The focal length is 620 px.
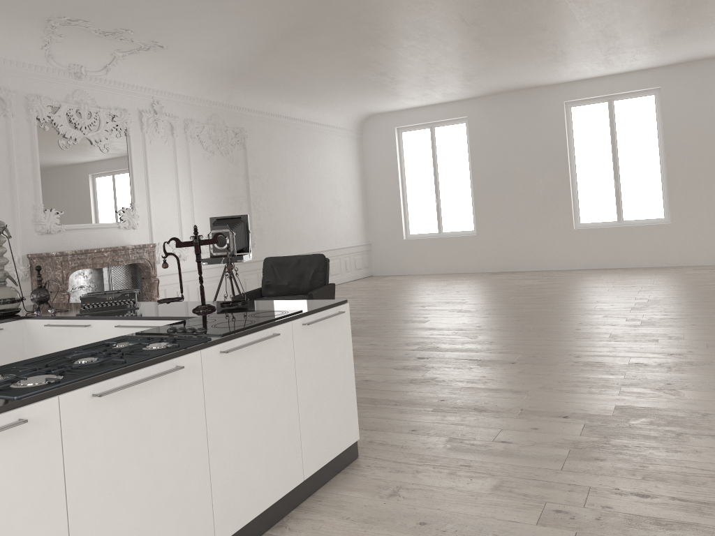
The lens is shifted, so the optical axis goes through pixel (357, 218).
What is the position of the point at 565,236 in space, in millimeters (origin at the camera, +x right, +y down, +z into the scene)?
(4292, 377, 12712)

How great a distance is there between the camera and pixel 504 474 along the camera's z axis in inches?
121

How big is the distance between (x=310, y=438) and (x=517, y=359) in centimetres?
290

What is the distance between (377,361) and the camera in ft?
18.9

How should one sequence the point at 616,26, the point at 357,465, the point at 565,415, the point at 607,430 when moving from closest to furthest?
the point at 357,465 → the point at 607,430 → the point at 565,415 → the point at 616,26

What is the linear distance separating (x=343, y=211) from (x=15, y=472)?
39.8ft

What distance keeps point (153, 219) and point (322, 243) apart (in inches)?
183

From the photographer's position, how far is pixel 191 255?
9431 millimetres

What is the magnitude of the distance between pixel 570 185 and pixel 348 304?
10287mm

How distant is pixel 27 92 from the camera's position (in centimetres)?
722

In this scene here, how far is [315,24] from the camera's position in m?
7.70

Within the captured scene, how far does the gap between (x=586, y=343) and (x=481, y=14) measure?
14.1 feet

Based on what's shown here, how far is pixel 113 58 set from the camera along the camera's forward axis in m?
8.15

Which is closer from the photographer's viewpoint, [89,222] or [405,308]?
[89,222]

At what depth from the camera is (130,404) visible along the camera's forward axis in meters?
2.08

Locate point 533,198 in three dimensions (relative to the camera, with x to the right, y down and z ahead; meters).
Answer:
(3.71, -0.42, 12.98)

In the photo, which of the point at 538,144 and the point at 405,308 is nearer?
the point at 405,308

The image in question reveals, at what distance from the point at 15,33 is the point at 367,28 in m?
4.14

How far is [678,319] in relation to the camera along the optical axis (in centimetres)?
665

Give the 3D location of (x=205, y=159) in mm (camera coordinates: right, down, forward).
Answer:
(-2427, -946, 9865)

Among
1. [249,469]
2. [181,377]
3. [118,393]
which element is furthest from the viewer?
[249,469]

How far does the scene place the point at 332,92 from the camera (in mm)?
11777

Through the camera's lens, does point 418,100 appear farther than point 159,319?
Yes
